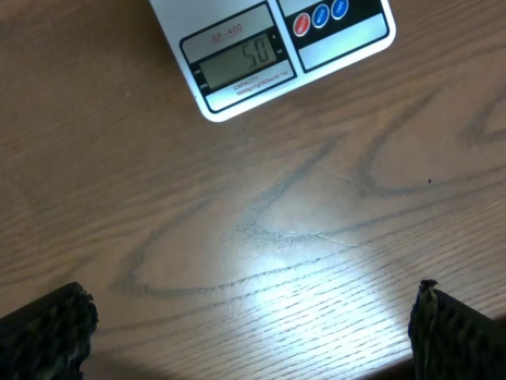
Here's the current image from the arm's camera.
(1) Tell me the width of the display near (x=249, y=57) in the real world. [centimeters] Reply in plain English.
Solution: In reality, the display near (x=249, y=57) is 2.2 cm wide.
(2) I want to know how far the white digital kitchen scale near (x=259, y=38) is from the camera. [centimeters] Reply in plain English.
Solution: The estimated depth of the white digital kitchen scale near (x=259, y=38) from the camera is 24.6 cm.
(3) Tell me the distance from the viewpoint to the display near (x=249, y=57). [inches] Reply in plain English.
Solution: The distance between the lens and the display near (x=249, y=57) is 9.8 in.
